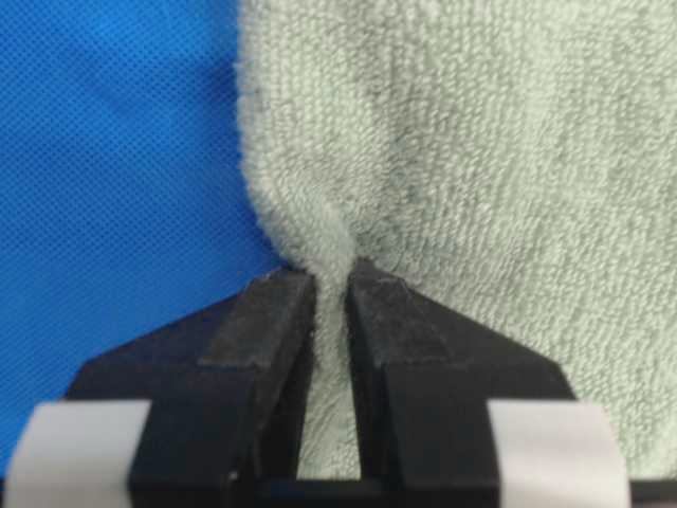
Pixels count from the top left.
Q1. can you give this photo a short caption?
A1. gripper pinching a pale green towel

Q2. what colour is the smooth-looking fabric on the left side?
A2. it's bright blue.

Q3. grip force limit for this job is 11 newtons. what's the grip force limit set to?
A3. the grip force limit is 11 newtons.

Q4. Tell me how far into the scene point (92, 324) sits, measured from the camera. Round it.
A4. 11 centimetres

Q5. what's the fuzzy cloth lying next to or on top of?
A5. a blue woven fabric surface

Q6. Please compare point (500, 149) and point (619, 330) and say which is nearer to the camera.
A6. point (619, 330)

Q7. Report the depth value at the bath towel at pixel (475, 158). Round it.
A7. 13 centimetres

